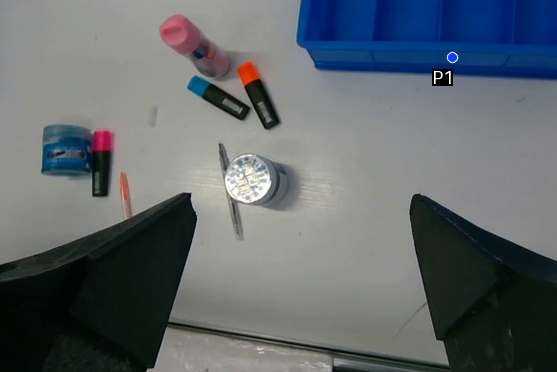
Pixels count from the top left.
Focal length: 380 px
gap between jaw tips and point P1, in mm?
The straight-line distance between the gripper tips and point P1 is 374 mm.
